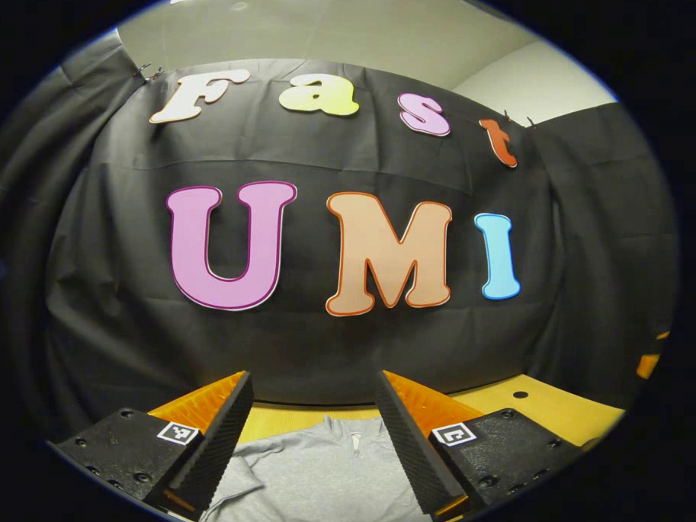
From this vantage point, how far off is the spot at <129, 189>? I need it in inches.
16.8 inches
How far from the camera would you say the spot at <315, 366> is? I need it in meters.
0.533 meters
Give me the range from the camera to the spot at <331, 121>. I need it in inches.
22.8 inches
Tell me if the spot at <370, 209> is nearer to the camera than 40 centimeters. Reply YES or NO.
NO
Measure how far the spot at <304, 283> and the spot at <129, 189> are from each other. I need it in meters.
0.566 meters
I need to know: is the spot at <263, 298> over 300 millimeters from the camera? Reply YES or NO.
YES
